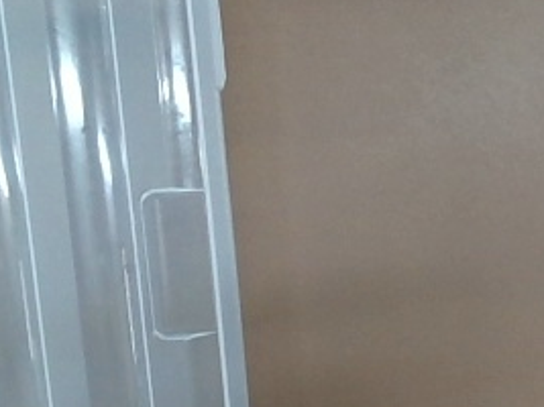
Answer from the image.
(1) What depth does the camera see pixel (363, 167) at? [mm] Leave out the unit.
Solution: 613
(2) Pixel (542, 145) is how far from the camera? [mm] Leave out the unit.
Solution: 588
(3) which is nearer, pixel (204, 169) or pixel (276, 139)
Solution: pixel (204, 169)
